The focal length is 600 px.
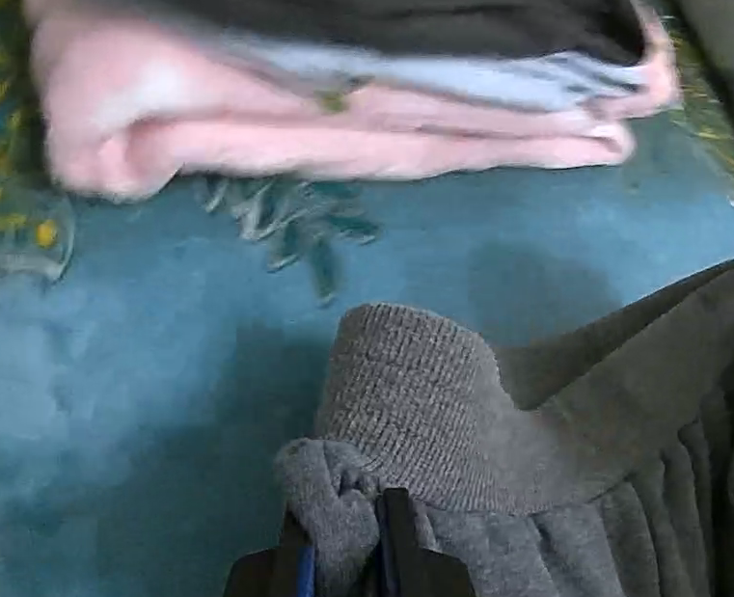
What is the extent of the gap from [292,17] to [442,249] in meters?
0.120

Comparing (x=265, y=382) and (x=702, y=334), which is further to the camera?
(x=702, y=334)

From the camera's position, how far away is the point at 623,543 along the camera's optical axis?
185 mm

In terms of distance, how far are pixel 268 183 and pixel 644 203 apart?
24.6cm

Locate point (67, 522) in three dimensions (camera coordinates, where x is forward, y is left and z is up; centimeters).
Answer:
(14.0, 8.2, -6.0)

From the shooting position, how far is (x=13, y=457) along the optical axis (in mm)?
139

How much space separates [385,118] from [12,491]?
17.6 cm

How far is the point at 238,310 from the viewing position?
0.190m

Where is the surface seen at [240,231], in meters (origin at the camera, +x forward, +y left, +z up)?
(0.202, 0.043, 0.023)

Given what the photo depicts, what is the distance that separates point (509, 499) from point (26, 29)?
24.2 cm

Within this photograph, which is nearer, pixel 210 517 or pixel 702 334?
pixel 210 517

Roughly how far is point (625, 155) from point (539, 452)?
231 mm

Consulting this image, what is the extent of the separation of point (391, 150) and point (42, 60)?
135 mm

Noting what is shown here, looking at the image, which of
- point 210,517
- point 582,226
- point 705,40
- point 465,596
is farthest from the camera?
point 705,40

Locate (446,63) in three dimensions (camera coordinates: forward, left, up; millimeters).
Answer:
(202, -29, 85)

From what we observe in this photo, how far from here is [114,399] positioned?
0.160m

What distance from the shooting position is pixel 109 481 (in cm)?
15.0

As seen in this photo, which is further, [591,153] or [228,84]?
[591,153]

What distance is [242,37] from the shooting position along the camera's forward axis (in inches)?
6.04

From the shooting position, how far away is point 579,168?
0.320m

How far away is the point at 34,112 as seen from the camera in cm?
18.0

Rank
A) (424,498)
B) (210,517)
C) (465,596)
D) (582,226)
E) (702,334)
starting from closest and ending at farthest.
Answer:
1. (465,596)
2. (424,498)
3. (210,517)
4. (702,334)
5. (582,226)

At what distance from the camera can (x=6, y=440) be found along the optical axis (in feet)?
0.458
